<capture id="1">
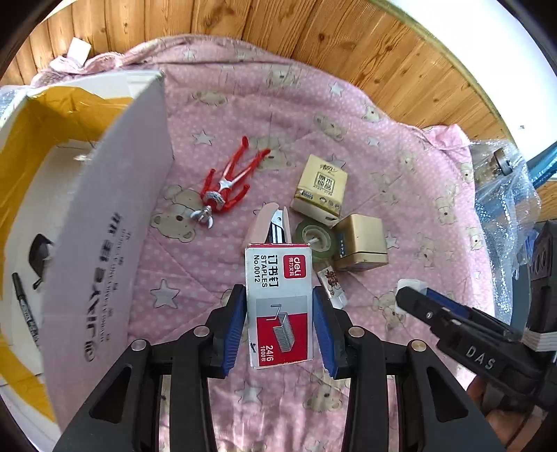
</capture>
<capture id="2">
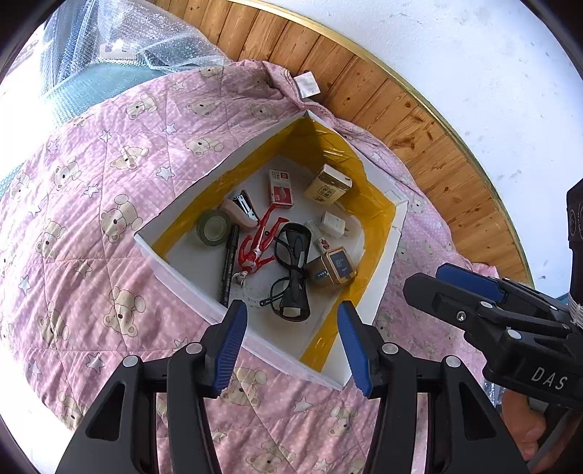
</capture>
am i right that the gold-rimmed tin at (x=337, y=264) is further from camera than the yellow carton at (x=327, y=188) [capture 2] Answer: Nope
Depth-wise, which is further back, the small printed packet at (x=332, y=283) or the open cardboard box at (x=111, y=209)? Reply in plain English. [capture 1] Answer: Between the small printed packet at (x=332, y=283) and the open cardboard box at (x=111, y=209), the one lying at greater depth is the small printed packet.
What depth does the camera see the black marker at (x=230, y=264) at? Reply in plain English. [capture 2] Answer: Along the camera's viewing axis, the black marker at (x=230, y=264) is 28.0 cm out.
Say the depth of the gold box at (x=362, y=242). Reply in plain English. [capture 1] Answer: The estimated depth of the gold box at (x=362, y=242) from the camera is 20.2 cm.
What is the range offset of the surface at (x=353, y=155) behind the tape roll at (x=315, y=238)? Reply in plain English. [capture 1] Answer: Compared with the tape roll at (x=315, y=238), the surface at (x=353, y=155) is farther from the lens by 6.2 cm.
